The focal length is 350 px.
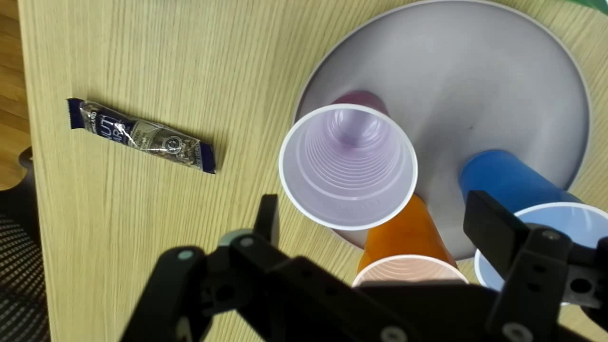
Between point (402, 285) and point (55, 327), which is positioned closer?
point (402, 285)

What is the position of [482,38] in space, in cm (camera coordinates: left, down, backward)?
(-14.8, -11.2, -29.4)

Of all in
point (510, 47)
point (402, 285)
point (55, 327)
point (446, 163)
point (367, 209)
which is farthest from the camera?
point (55, 327)

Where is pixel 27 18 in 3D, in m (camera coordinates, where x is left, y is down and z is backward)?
(0.283, -0.155, -0.355)

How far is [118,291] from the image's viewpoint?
0.508 m

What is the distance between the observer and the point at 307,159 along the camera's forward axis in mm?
281

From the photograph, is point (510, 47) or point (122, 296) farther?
point (122, 296)

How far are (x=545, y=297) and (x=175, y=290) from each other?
9.1 centimetres

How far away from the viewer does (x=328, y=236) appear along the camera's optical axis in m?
0.404

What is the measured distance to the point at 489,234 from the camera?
0.140 m

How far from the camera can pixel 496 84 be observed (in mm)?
307

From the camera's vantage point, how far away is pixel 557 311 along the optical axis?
0.254 ft

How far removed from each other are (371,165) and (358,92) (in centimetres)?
7.1

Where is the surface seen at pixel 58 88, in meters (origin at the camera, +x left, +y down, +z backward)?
(0.272, -0.091, -0.383)

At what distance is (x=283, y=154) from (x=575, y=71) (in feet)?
0.864

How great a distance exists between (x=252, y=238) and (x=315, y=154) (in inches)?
7.33

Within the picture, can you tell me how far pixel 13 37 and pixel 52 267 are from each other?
1097 millimetres

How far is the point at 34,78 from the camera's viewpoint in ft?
1.254

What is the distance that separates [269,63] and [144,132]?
153mm

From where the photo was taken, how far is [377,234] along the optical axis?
315 millimetres

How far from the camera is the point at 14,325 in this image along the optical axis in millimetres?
672

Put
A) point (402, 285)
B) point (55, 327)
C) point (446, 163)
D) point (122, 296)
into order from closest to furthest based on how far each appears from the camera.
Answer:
point (402, 285) → point (446, 163) → point (122, 296) → point (55, 327)

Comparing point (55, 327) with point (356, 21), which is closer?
point (356, 21)
